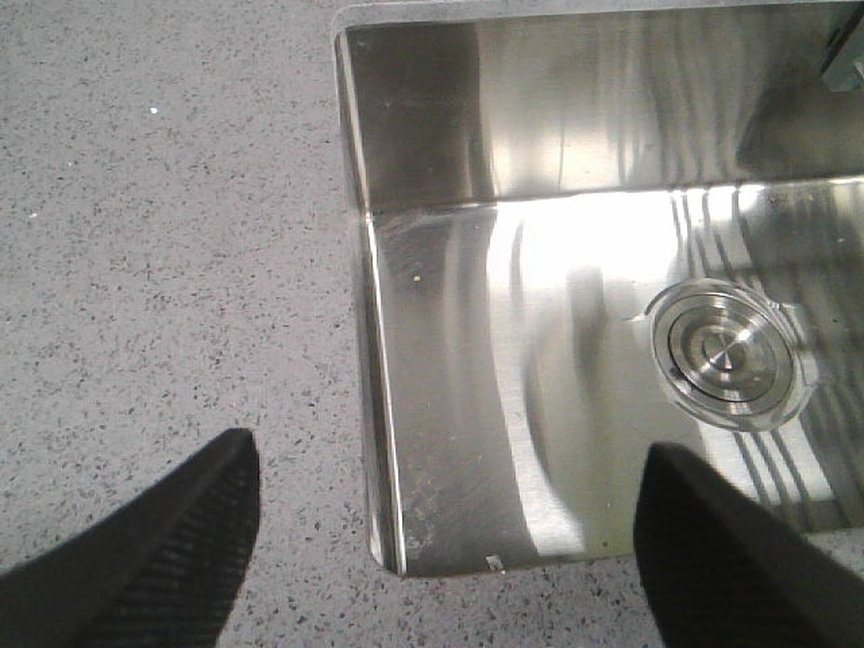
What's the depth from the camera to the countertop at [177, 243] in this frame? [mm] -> 322
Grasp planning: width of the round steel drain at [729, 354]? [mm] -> 113
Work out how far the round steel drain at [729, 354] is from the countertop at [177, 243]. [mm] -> 430
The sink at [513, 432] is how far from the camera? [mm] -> 478
